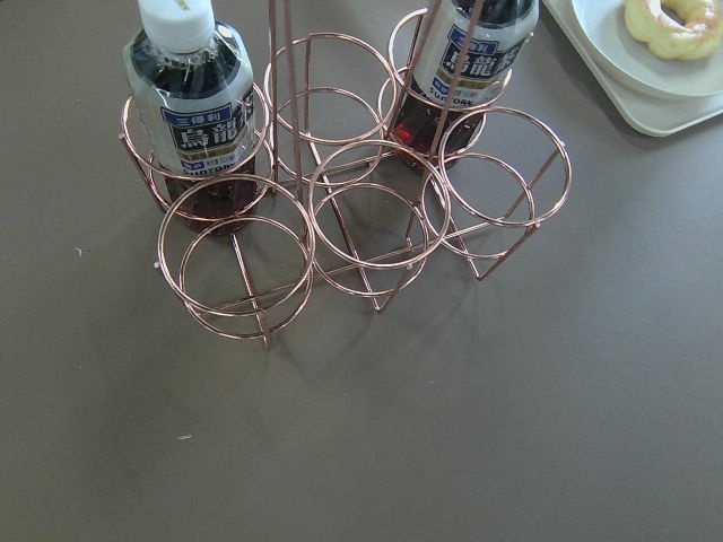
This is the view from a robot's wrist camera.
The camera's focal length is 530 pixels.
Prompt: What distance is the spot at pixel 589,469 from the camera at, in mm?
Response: ~389 mm

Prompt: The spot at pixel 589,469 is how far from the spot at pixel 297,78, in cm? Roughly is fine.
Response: ~40 cm

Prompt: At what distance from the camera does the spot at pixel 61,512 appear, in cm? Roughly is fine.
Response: ~34 cm

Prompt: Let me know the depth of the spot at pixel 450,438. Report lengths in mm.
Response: ~385 mm

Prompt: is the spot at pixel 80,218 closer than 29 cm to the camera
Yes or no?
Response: no

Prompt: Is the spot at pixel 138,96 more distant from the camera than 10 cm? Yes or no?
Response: yes

